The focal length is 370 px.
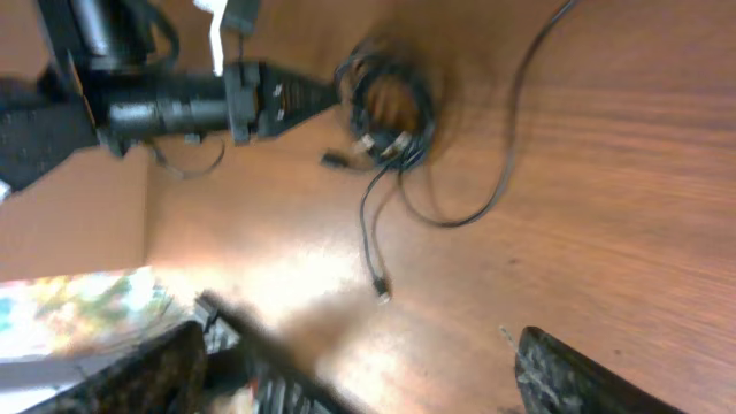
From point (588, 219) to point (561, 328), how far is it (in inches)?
3.20

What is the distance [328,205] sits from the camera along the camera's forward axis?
444 mm

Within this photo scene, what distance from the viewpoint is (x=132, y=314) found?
95.76 inches

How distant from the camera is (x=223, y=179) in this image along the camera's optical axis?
2.060ft

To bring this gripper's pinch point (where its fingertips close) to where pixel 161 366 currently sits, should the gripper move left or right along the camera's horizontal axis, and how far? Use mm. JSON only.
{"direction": "left", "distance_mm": 40}

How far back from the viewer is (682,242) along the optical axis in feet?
0.726

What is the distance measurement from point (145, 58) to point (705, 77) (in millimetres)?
378

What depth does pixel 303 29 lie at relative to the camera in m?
0.475

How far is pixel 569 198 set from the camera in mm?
264

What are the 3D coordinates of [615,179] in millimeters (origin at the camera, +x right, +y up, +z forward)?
(166, 17, 244)

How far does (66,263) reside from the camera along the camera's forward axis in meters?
0.801

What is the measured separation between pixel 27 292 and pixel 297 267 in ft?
8.769

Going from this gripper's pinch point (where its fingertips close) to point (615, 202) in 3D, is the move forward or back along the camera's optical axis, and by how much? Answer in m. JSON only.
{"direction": "forward", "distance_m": 0.150}

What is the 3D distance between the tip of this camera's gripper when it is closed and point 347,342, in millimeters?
350

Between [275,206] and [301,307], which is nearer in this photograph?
[301,307]

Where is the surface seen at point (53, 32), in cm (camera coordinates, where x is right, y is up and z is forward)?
(-21.1, 11.7, 25.1)

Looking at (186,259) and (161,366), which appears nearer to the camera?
(161,366)

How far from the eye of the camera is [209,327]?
607 mm

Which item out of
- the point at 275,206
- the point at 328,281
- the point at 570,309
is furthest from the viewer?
the point at 275,206

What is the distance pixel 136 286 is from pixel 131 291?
5.0 centimetres

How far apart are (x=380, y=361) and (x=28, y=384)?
32.4 centimetres

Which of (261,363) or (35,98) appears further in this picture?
(261,363)

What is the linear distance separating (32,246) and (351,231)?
744 mm

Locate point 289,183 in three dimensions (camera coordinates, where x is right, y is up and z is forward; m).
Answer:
(-0.101, 0.030, 0.498)

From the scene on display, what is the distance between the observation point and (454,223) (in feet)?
1.075

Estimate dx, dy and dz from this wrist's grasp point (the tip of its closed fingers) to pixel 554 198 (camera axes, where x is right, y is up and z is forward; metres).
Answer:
(0.139, 0.040, 0.175)

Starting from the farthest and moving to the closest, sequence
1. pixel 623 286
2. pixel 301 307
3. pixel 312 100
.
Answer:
pixel 301 307
pixel 312 100
pixel 623 286
